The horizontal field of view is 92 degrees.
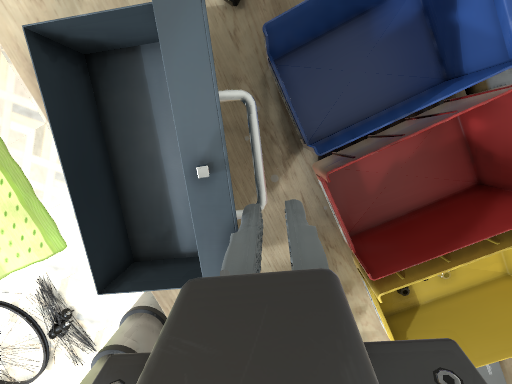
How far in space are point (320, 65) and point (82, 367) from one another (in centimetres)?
224.0

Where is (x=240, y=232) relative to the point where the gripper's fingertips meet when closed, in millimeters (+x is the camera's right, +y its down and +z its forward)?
(-20, 7, -38)

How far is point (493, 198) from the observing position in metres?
0.34

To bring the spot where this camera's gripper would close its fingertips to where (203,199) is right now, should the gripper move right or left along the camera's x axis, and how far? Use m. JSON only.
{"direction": "left", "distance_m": 0.042}

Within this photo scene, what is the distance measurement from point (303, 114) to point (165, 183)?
0.839 feet

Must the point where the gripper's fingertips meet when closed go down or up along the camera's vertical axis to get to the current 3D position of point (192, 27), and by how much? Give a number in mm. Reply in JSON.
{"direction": "up", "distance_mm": 99}

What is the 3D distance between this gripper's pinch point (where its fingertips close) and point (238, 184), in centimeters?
25.6

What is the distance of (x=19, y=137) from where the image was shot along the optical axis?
1340mm

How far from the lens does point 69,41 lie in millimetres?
342

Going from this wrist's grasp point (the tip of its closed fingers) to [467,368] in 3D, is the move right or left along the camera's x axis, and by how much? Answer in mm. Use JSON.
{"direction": "right", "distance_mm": 29}

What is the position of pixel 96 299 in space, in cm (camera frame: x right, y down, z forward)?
(-98.4, 66.3, 152.5)

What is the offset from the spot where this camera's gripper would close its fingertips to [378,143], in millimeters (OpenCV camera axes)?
(139, -74, 137)

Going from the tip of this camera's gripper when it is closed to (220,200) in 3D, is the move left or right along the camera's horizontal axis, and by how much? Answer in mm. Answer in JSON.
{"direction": "left", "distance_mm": 33}

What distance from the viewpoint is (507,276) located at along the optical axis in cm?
41.4

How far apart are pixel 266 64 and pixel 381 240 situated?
318 mm

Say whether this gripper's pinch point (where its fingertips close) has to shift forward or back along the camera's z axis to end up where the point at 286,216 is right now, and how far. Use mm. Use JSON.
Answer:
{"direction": "back", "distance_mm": 20}

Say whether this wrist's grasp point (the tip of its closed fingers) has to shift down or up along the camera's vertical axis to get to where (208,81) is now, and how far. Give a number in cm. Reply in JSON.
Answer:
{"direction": "up", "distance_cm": 7.4}

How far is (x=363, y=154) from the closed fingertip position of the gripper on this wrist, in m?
0.17

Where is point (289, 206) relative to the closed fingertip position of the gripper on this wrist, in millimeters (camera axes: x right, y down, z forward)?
(9, -5, -14)

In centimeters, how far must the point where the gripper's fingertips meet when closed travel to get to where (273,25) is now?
21.3
